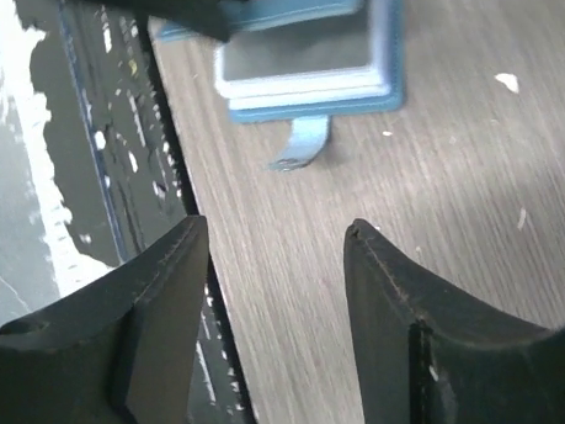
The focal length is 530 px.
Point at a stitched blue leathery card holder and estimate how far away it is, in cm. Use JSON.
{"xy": [309, 61], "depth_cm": 26.8}
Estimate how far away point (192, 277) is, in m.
0.122
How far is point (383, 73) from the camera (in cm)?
25.8
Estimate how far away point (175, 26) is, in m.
0.227
